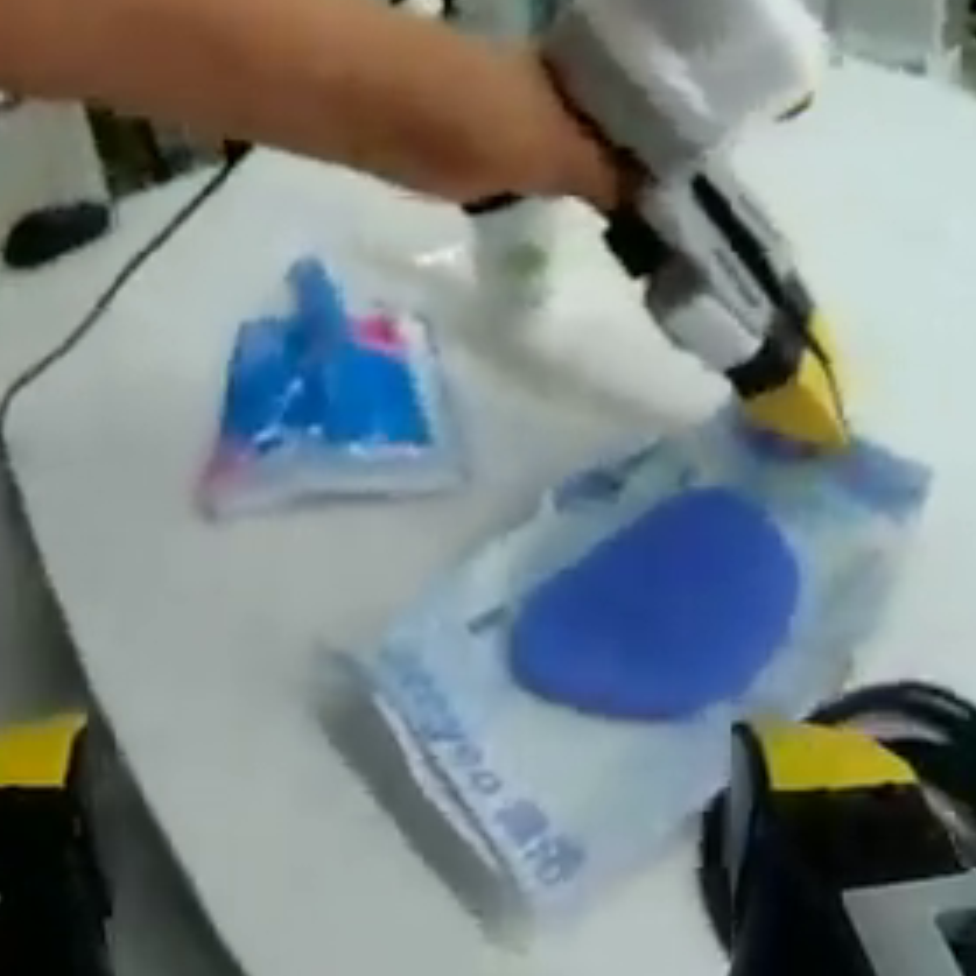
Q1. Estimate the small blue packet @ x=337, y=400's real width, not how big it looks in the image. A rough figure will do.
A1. 104 mm

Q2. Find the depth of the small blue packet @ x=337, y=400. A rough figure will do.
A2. 300 mm

